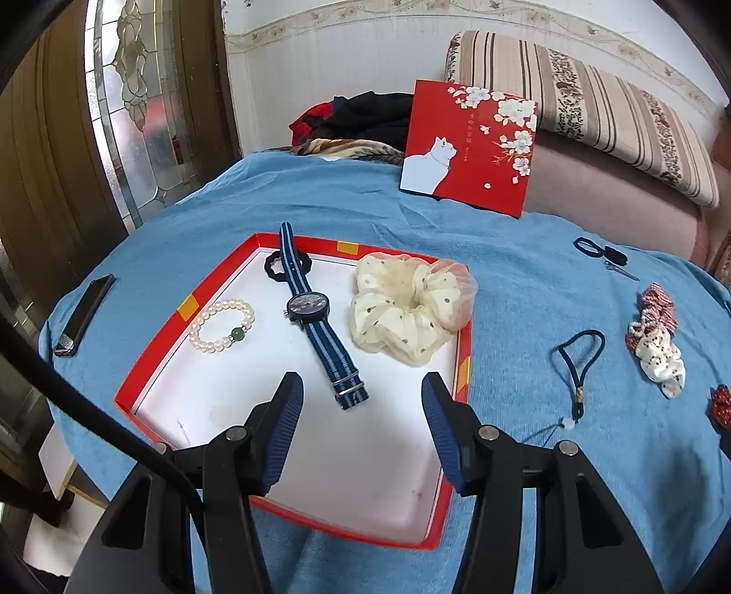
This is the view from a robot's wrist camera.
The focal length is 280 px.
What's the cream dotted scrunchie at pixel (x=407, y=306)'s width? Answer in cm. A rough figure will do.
10 centimeters

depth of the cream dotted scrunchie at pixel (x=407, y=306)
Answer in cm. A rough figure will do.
24 centimeters

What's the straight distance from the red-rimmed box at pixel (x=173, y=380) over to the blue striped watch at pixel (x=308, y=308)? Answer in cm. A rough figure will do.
14 centimeters

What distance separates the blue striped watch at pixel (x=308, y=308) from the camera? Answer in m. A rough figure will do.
0.24 meters

